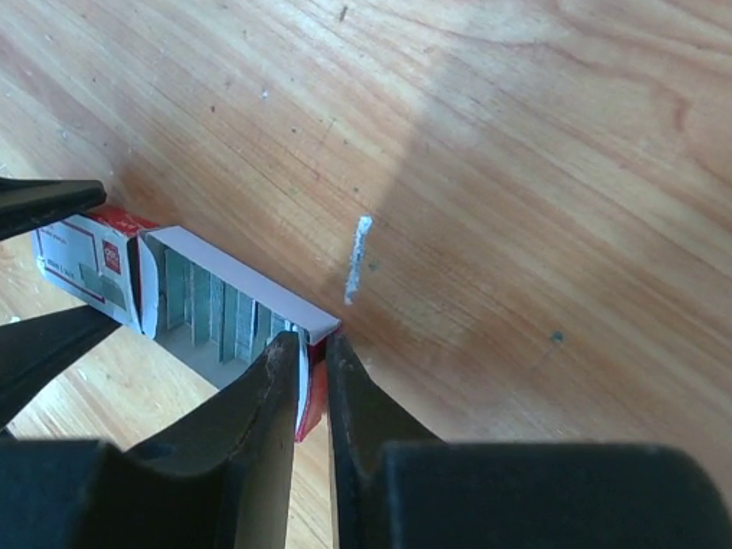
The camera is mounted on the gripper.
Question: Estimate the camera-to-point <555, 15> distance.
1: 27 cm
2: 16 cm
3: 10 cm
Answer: 3

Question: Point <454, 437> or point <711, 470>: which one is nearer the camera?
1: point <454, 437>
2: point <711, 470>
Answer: 2

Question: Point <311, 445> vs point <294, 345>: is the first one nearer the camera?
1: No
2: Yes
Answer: 1

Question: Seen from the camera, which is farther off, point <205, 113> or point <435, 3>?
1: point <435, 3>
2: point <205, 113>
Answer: 2

